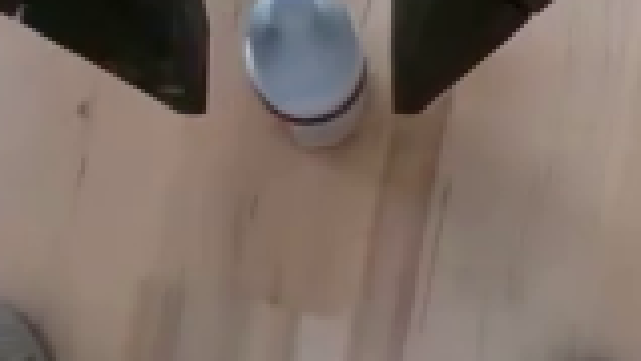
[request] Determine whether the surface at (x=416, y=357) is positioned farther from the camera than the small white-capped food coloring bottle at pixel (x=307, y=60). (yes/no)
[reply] yes
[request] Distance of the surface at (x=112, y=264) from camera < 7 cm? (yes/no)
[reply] no
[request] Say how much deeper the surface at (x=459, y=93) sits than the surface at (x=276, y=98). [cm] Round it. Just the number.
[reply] 3
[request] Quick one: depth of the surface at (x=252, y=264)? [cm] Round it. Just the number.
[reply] 14
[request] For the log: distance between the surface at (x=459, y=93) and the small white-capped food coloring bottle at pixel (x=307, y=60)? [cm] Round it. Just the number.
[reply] 5
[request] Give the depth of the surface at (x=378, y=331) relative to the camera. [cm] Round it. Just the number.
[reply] 14
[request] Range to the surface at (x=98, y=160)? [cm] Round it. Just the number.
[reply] 15
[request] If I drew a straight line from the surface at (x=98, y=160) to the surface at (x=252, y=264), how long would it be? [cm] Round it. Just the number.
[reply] 3
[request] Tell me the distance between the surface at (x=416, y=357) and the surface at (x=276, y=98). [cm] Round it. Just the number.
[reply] 6
